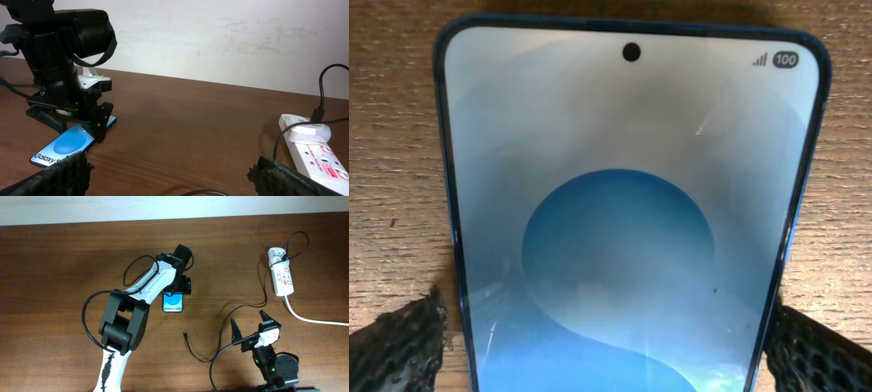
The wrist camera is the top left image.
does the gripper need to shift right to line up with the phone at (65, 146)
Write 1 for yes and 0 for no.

0

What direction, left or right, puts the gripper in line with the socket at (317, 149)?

right

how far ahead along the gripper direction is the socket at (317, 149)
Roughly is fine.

17 cm

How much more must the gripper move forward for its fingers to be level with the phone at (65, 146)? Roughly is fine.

18 cm

